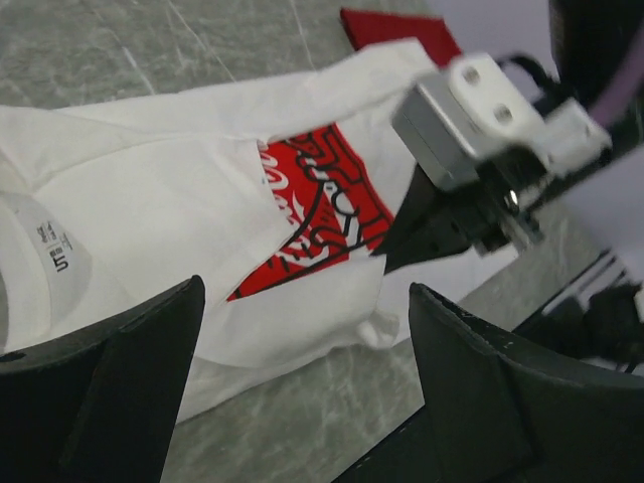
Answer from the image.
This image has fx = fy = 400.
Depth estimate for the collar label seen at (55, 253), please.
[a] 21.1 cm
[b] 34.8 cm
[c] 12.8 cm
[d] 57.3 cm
b

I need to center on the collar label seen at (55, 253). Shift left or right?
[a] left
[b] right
a

